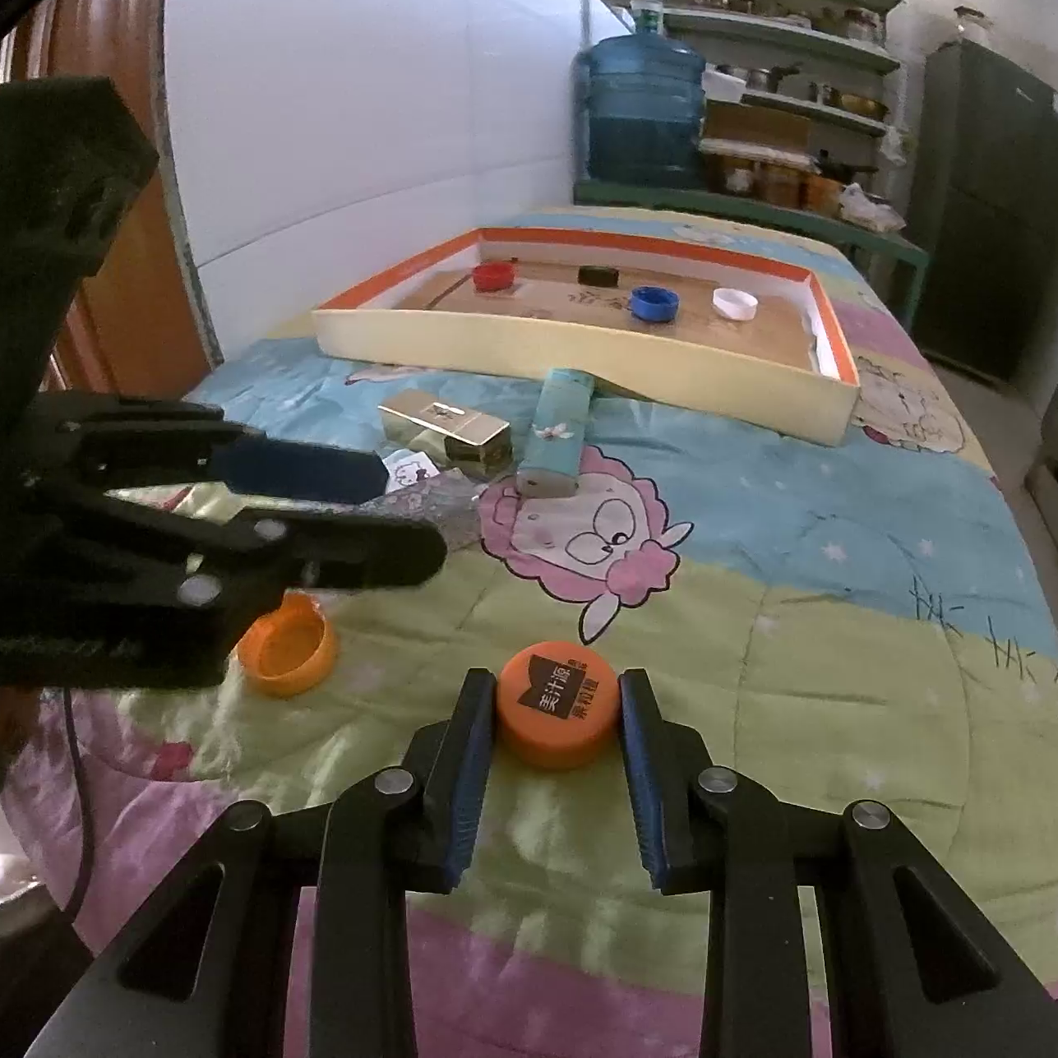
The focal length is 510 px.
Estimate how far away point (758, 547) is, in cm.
16.5
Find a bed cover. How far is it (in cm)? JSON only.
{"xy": [841, 614], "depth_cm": 14.5}
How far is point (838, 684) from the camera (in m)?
0.128
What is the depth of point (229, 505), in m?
0.182
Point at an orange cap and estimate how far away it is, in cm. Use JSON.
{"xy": [558, 695], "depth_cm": 11.3}
